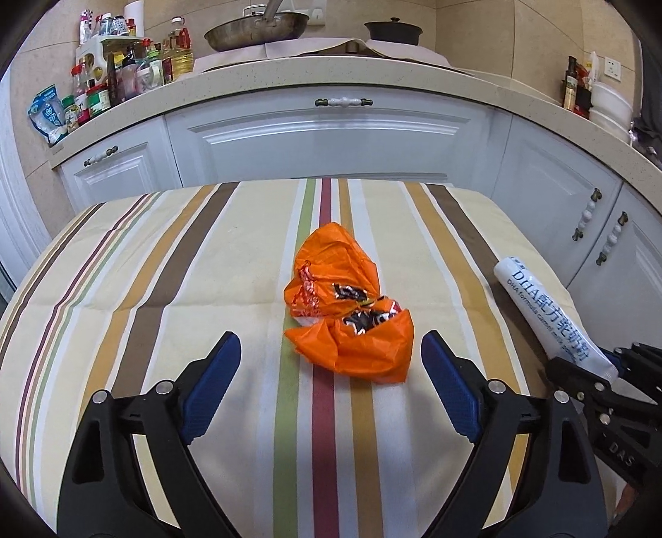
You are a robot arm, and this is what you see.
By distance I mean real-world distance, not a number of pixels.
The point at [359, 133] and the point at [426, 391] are 0.528 meters apart.
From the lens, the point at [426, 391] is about 0.127 meters away.
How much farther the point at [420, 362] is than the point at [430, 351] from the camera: 0.038 meters.
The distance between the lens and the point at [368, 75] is 0.404 meters.
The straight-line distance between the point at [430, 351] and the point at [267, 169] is 0.533 meters.
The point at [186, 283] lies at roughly 0.190 meters from the camera.
